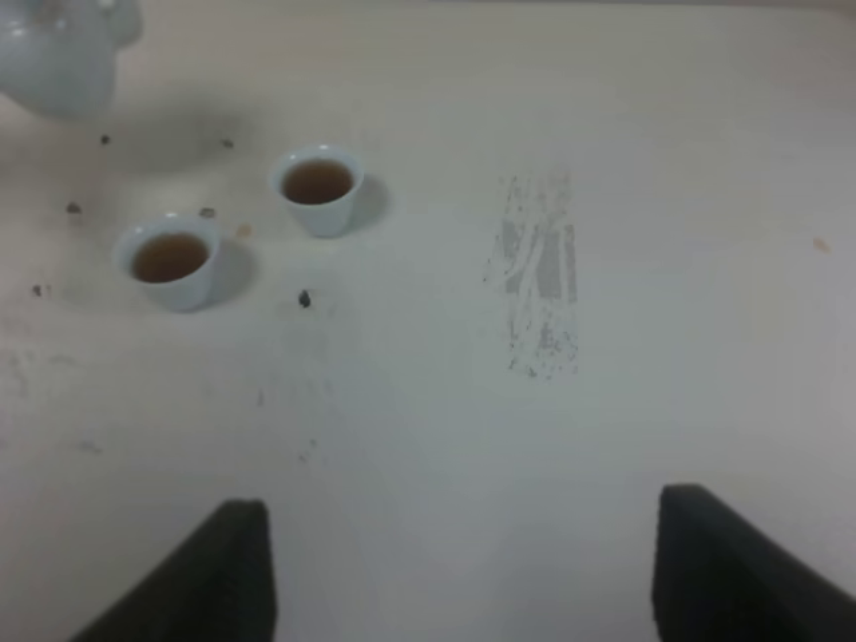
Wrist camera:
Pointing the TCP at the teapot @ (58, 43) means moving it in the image up.
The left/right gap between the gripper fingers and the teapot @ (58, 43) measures 175 mm left.
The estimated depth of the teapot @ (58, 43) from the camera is 402 mm.
